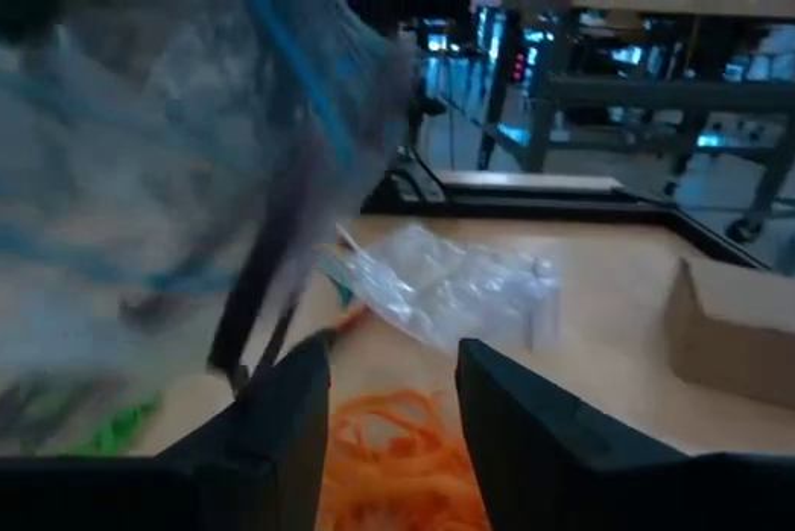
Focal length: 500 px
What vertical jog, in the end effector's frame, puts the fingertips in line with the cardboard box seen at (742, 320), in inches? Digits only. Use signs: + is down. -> 3.4
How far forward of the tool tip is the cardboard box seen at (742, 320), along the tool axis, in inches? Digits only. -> 7.9
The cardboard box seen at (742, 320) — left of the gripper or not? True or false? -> False.
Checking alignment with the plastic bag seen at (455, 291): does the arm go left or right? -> right
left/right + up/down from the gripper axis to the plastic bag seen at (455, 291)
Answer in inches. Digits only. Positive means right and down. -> [3.6, 4.4]
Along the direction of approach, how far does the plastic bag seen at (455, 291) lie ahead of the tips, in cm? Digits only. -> 31.2
